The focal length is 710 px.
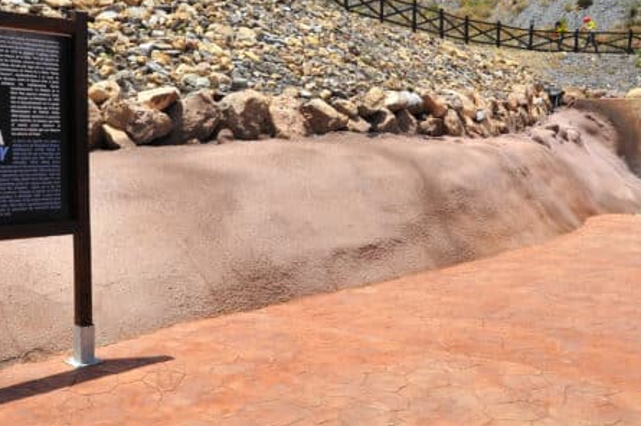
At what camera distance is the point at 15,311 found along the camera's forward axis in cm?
600

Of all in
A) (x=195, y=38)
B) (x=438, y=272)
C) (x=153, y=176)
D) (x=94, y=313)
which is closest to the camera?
(x=94, y=313)

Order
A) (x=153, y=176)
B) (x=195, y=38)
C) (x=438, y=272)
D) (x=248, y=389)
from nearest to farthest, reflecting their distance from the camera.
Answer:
(x=248, y=389) → (x=153, y=176) → (x=438, y=272) → (x=195, y=38)

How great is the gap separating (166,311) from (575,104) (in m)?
19.0

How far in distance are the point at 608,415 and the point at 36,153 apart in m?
4.50

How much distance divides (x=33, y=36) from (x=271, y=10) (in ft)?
36.0

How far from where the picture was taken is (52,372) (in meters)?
5.58

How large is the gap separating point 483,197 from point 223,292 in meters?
5.79

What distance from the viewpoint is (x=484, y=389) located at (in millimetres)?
5263

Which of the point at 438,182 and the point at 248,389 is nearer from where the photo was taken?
the point at 248,389

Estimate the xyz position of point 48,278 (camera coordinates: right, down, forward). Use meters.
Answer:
(-2.46, 0.58, 6.38)

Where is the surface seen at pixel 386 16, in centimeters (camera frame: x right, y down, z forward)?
(205, -617, 2212)

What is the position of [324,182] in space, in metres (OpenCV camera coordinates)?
(0.05, -0.43, 9.66)

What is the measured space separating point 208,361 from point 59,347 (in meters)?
1.32

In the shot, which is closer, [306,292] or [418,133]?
[306,292]

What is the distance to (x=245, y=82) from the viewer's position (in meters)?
11.5

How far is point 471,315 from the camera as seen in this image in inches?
290

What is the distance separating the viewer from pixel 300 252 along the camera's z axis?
8.46 metres

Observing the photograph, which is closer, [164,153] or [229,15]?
[164,153]

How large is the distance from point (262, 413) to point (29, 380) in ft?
6.29

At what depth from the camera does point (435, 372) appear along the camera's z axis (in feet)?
18.4

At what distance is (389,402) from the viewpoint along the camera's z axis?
496cm

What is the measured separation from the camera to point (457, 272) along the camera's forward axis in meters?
9.67
